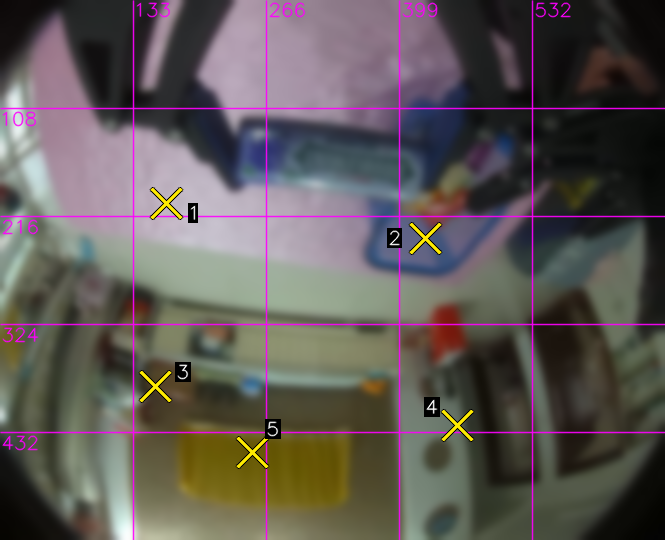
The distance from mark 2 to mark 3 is 65 in.
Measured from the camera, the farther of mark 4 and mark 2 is mark 4.
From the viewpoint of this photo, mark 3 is 44 in away.
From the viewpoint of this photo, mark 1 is 16 in away.
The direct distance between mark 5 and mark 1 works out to 62 in.
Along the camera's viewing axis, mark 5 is 48 in out.
